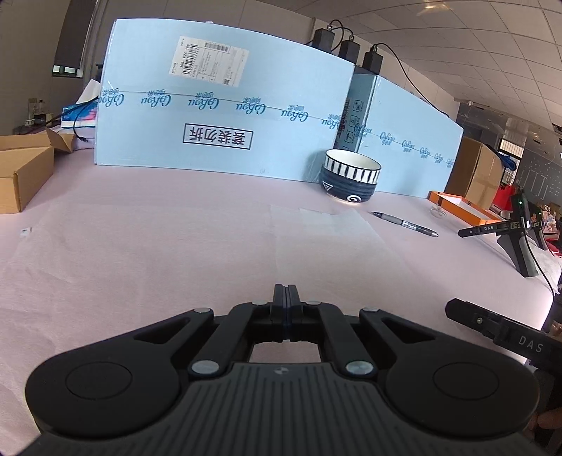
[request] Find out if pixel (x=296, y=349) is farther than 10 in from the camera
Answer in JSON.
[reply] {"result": false}
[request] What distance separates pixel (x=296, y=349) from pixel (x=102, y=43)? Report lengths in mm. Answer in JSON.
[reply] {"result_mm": 4439}
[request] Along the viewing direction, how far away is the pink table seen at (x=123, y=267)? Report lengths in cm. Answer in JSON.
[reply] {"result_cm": 19.2}
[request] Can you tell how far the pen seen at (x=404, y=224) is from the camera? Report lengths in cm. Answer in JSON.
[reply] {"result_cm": 44.4}
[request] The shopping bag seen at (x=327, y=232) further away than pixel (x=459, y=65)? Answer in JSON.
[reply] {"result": false}
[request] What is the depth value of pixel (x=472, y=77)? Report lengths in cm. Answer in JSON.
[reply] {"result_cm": 323.8}
